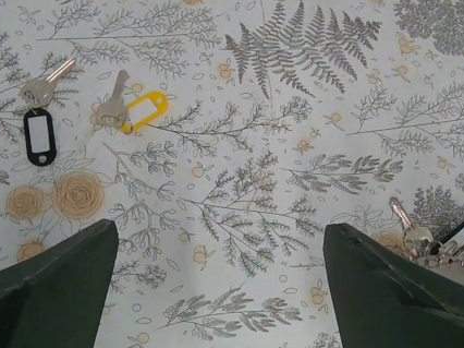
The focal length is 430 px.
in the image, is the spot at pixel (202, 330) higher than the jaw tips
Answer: No.
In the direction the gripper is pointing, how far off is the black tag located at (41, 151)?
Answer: 149 millimetres in the pointing direction.
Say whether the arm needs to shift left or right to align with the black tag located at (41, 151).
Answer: For the black tag located at (41, 151), it's left.
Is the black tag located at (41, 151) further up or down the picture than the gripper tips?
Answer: In the picture, the black tag located at (41, 151) appears further up.
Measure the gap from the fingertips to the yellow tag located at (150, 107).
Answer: Close to 230 millimetres.
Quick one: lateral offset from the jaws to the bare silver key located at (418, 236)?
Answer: Should be 168 millimetres to the right.
